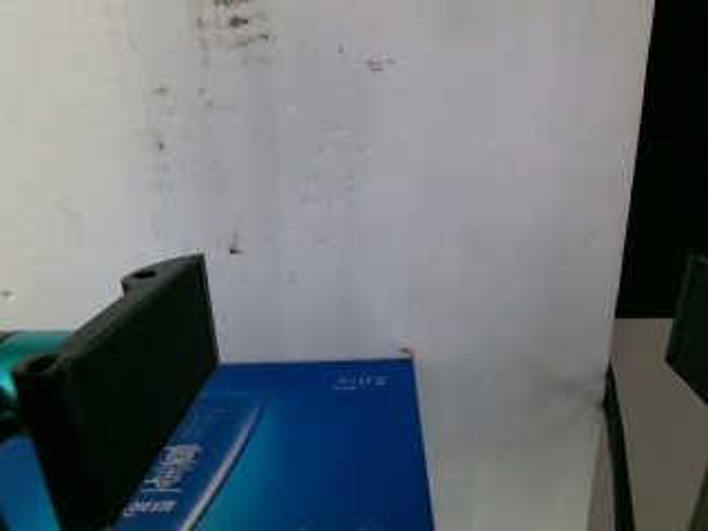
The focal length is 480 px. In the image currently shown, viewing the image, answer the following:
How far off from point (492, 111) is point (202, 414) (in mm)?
247

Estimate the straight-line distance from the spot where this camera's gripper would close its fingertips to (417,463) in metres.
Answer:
0.16

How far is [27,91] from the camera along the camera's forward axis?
0.955ft

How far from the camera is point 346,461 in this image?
241mm

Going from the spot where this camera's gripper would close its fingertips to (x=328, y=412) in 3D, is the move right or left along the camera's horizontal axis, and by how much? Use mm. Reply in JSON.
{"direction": "left", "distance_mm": 34}

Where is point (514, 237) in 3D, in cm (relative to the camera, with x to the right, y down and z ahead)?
(10.4, -1.8, 30.3)

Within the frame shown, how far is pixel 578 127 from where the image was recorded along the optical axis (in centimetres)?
28.1

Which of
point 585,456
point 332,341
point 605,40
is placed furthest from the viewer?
point 585,456

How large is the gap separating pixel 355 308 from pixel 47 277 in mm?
197

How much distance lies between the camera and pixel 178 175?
30.1 cm

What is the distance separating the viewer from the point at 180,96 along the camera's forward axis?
0.943 feet

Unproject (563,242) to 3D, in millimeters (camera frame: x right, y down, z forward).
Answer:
(137, -15, 303)

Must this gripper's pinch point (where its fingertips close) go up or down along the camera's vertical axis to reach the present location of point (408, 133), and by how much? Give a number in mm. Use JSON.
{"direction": "up", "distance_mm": 81}

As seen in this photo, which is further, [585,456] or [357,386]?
[585,456]

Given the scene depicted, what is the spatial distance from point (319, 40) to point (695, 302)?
0.803ft

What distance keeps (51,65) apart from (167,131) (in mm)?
69

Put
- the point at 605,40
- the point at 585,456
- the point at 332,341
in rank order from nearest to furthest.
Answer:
the point at 605,40, the point at 332,341, the point at 585,456

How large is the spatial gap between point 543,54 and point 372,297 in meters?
0.18

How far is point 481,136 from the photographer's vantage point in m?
0.29

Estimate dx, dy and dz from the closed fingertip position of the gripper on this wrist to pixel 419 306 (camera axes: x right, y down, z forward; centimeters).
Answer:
(2.4, 2.5, 21.0)

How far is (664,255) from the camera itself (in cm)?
36.1

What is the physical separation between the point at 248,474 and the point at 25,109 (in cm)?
24.3

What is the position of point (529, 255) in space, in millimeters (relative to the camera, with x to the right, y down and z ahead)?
(116, -7, 306)

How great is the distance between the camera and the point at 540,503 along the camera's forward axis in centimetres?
36.7

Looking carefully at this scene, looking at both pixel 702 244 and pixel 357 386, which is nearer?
pixel 357 386

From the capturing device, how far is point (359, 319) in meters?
0.33

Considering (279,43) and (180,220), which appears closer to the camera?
(279,43)
